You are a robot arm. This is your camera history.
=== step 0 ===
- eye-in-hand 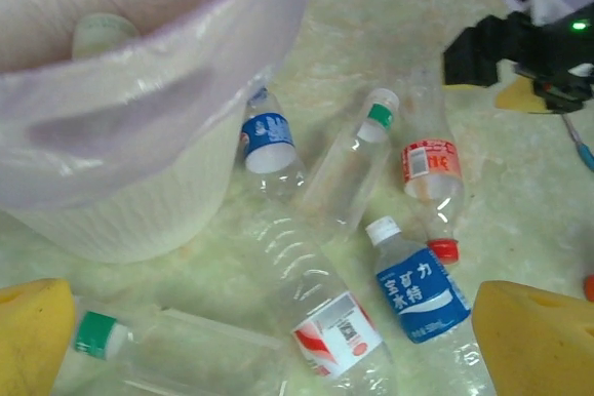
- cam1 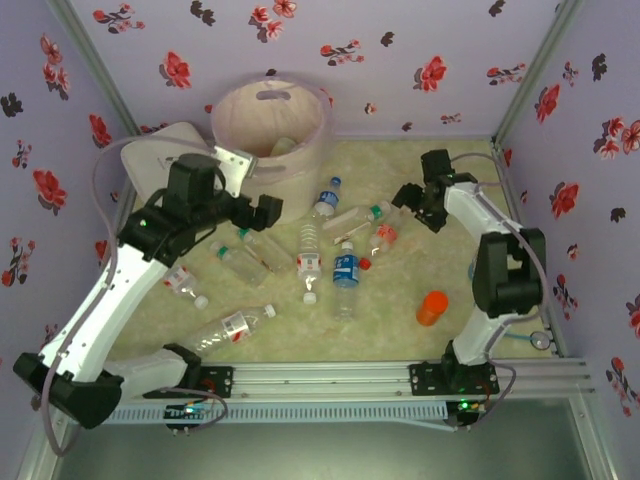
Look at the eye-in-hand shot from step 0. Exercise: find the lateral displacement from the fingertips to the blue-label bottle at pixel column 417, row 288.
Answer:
The arm's lateral step to align the jaws with the blue-label bottle at pixel column 417, row 288 is 12.9 centimeters right.
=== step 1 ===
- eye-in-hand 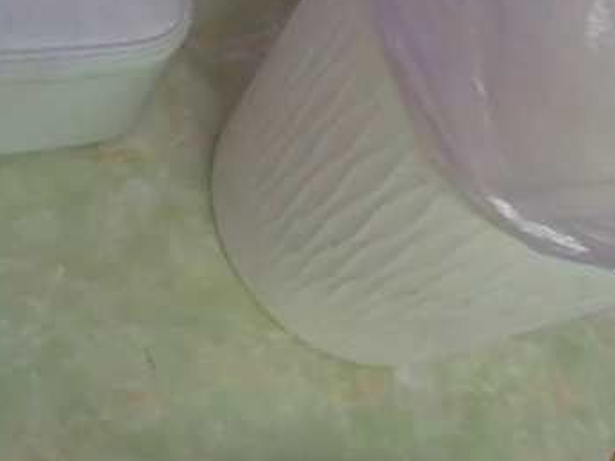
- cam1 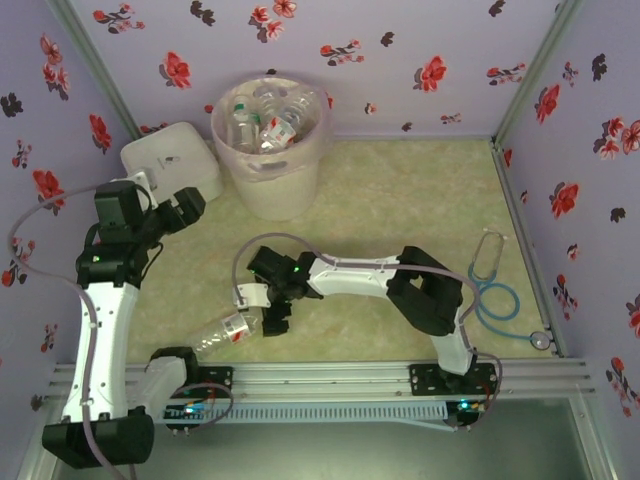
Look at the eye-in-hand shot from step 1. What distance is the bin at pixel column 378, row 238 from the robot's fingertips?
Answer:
Distance from the claw tips to the bin at pixel column 378, row 238 is estimated at 22.6 centimeters.
